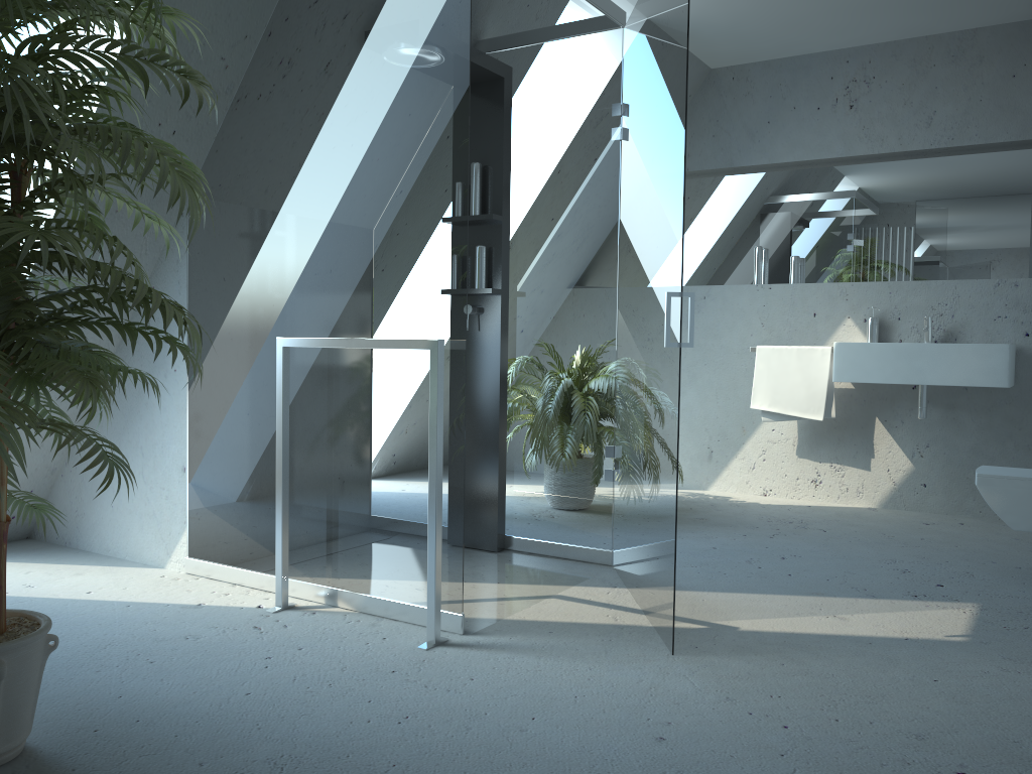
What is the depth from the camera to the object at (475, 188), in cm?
362.6
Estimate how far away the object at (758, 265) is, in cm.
521.8
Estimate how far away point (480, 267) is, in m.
3.618
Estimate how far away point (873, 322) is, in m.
4.774
